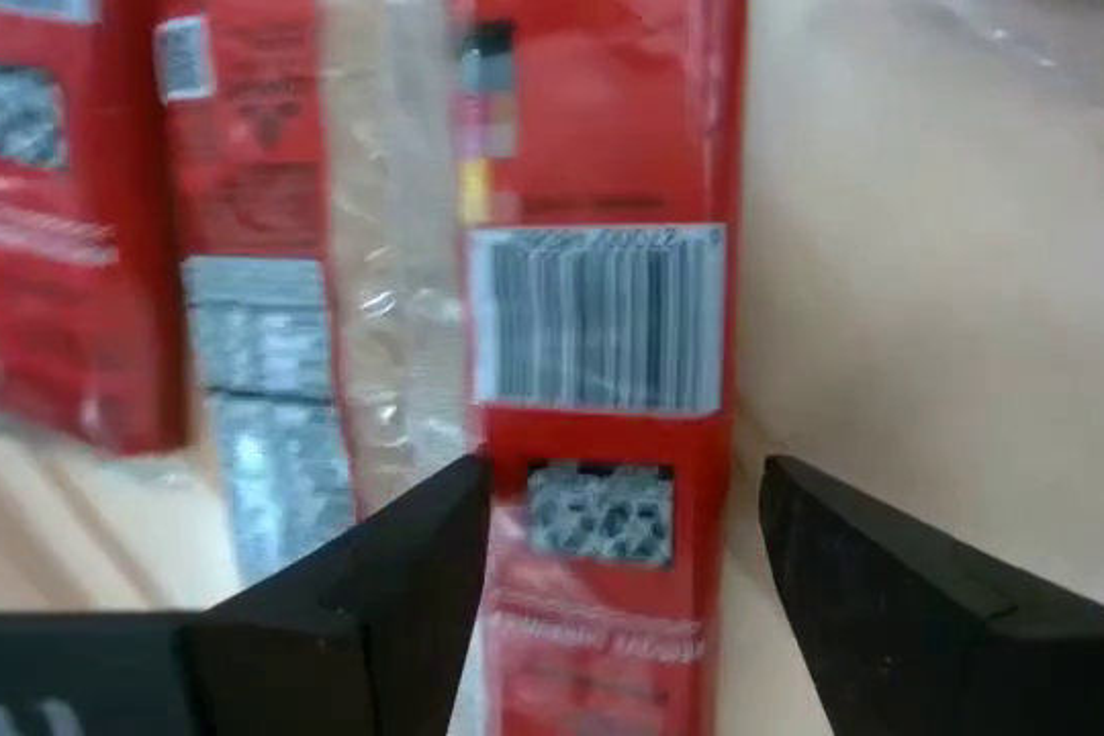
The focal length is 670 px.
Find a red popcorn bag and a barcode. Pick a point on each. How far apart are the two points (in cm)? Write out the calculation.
Red popcorn bag: pixel (598, 101), depth ≈ 9.1 cm
Barcode: pixel (598, 297), depth ≈ 9.7 cm
Offset in the image plane ≈ 2.7 cm
Depth offset = 9.7 − 9.1 = 0.6 cm
Total distance = √(offset in the image plane² + depth offset²) = √(2.7² + 0.6²) = 2.8 cm
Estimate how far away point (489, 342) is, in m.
0.104
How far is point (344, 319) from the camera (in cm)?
11.8
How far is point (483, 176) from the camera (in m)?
0.099
